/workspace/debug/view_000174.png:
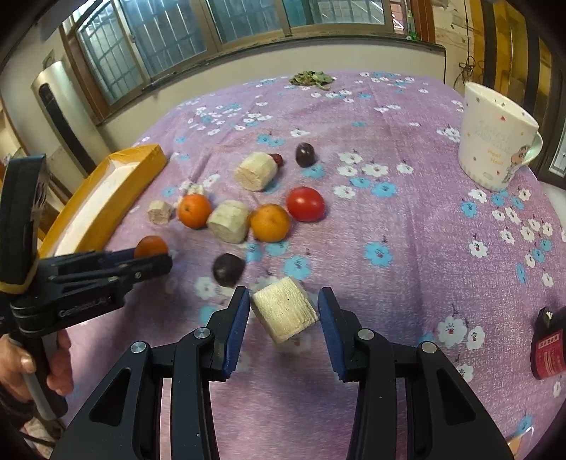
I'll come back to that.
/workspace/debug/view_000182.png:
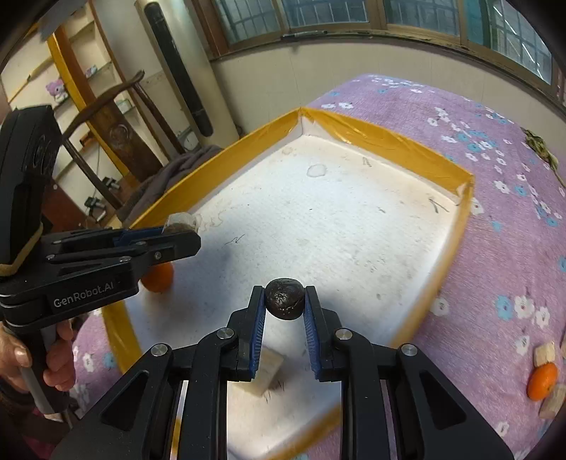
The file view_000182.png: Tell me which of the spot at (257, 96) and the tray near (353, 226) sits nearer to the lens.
the tray near (353, 226)
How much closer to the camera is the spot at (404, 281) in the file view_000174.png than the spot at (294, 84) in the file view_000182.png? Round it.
108 centimetres
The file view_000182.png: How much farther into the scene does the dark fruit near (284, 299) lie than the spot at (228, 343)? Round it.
4 centimetres
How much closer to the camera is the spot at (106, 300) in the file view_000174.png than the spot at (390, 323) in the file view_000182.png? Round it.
4 centimetres
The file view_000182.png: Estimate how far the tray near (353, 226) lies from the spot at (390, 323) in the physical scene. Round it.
9 centimetres
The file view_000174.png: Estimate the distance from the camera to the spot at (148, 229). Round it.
24 centimetres
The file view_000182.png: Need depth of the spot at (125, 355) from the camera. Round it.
12 centimetres
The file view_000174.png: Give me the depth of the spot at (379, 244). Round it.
16 centimetres
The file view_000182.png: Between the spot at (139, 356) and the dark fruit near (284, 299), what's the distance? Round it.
14 centimetres
